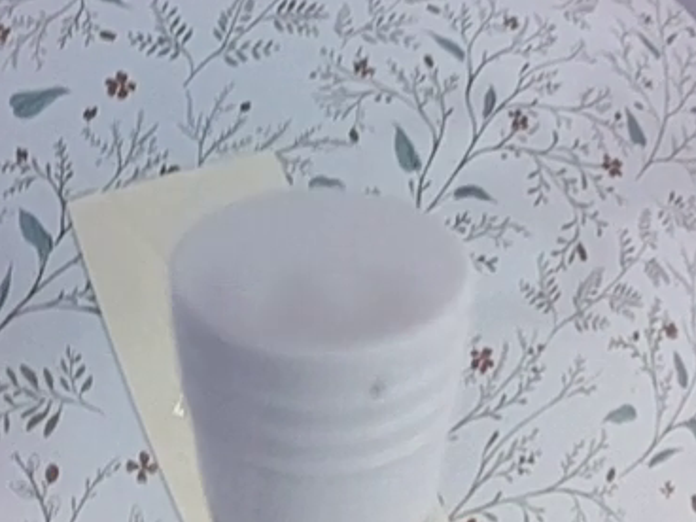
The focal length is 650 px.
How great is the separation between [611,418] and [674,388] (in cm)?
5.6

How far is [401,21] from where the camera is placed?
39.8 cm

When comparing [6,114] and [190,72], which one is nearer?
[6,114]

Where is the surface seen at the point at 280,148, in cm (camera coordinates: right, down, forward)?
(-3.5, -5.9, 33.3)

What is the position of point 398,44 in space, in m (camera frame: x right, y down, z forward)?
(0.032, -0.135, 0.388)

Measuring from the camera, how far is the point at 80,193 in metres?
0.29

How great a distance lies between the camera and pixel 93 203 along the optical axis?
287 mm

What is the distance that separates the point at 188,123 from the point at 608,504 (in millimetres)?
300

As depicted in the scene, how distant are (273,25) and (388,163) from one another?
11.0 cm

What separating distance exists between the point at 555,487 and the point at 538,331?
0.275 ft

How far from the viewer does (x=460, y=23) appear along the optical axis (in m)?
0.42

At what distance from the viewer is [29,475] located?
236mm

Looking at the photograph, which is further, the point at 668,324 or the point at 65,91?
the point at 668,324

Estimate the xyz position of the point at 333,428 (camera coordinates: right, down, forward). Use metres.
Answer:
(-0.001, 0.009, 0.034)

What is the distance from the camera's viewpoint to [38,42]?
31.1 centimetres

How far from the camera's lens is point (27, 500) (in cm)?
23.2

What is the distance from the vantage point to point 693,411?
353 millimetres

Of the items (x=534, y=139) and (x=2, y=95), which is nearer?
(x=2, y=95)

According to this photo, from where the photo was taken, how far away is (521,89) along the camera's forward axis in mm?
408

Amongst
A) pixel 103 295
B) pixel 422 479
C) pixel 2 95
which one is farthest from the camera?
pixel 2 95

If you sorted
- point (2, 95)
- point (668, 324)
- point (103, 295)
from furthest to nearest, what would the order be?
point (668, 324), point (2, 95), point (103, 295)

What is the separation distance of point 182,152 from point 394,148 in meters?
0.12

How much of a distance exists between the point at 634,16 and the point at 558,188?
232 millimetres
